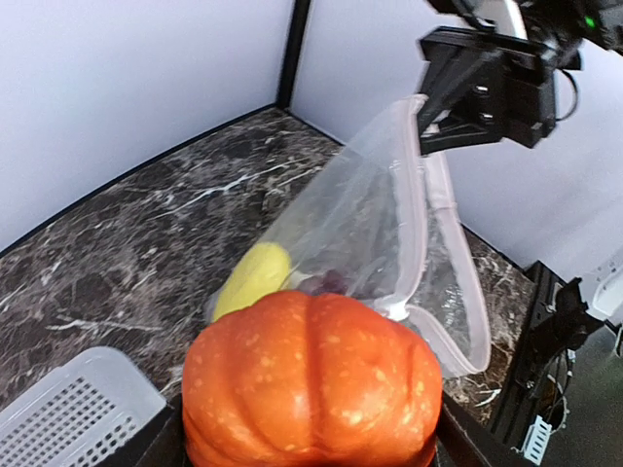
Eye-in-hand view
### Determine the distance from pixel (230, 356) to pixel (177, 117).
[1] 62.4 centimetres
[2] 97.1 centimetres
1

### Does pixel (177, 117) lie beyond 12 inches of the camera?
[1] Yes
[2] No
1

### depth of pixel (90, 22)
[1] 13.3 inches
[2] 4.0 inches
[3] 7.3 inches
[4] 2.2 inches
1

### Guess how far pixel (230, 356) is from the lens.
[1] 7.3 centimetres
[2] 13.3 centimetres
1

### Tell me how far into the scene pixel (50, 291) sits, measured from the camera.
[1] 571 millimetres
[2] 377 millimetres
2

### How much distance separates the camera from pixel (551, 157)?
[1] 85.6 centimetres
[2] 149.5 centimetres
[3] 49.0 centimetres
3

